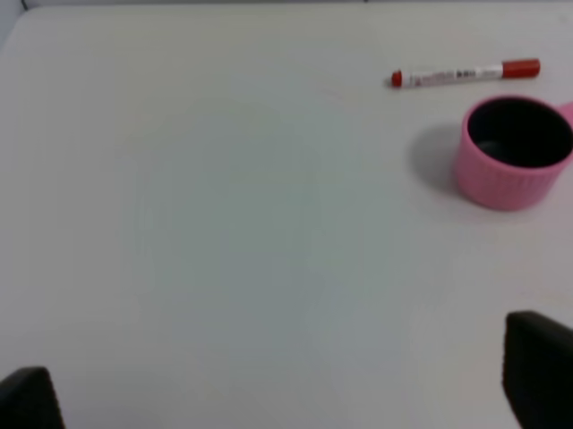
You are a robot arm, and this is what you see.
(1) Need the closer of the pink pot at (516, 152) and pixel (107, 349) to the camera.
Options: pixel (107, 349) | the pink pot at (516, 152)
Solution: pixel (107, 349)
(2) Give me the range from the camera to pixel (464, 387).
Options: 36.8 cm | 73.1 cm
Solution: 36.8 cm
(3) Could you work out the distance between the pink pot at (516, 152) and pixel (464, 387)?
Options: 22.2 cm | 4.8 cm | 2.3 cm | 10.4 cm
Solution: 22.2 cm
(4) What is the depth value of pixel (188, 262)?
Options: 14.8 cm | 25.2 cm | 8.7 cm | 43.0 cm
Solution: 43.0 cm
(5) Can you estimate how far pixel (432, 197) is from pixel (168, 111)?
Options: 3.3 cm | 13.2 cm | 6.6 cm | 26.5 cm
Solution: 26.5 cm
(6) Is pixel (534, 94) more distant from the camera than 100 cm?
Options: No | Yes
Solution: No
